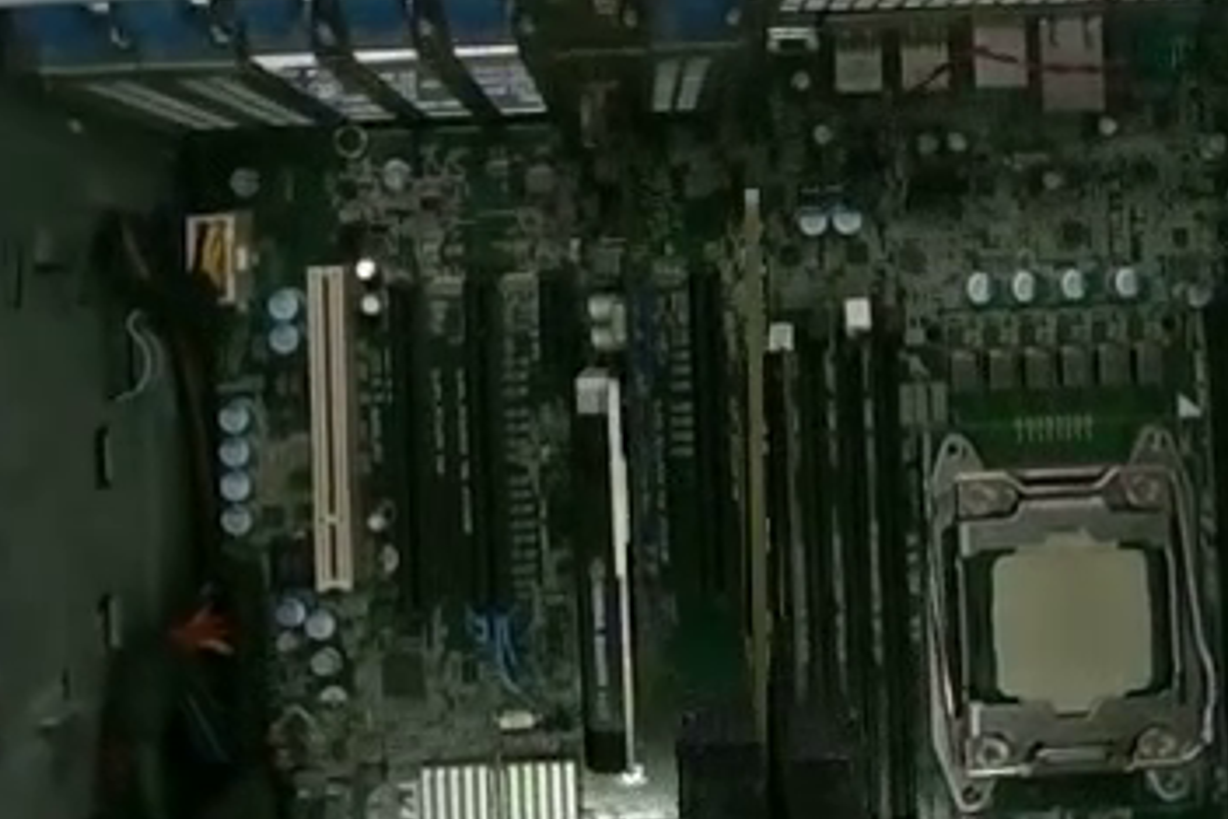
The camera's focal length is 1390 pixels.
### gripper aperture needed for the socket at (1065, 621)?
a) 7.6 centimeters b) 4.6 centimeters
a

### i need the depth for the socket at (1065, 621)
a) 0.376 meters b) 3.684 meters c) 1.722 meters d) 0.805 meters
a

